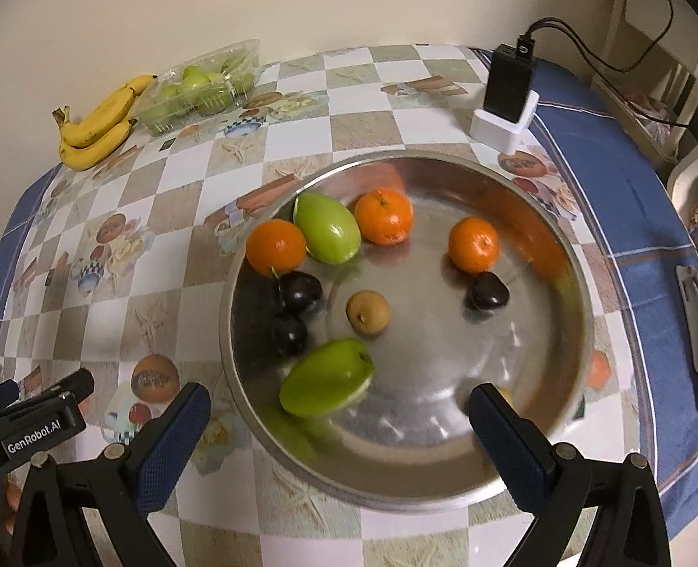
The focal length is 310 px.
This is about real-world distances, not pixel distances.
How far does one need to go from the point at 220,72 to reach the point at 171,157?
0.166m

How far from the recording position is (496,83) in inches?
8.06

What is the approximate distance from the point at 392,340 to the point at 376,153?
0.450 ft

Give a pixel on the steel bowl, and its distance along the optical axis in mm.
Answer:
(569, 257), 167 mm

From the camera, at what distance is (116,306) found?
0.230 m

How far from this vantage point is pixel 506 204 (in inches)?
7.90

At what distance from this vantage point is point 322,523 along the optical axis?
14.6 cm

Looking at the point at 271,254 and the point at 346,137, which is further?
the point at 346,137

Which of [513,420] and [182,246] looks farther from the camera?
[182,246]

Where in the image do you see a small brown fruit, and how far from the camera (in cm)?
[366, 311], 17.9 cm

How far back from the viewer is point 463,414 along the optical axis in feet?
0.550

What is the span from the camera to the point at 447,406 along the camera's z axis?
171mm

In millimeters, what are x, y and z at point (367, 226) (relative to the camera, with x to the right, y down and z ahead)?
(13, -38, 202)

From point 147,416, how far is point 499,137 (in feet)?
1.279

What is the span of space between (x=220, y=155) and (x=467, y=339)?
29.5 cm

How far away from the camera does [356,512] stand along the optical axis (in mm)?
148

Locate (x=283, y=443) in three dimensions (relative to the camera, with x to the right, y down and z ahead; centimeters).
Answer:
(-3.4, 8.5, 14.3)

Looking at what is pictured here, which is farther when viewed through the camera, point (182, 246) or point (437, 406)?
point (182, 246)

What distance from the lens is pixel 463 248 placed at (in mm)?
186
